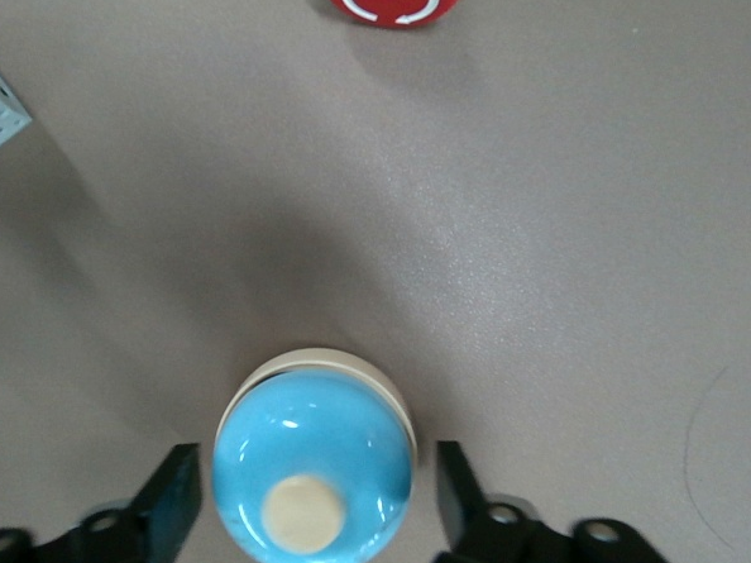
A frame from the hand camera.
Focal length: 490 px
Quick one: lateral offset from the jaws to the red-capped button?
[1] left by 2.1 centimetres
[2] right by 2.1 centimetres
2
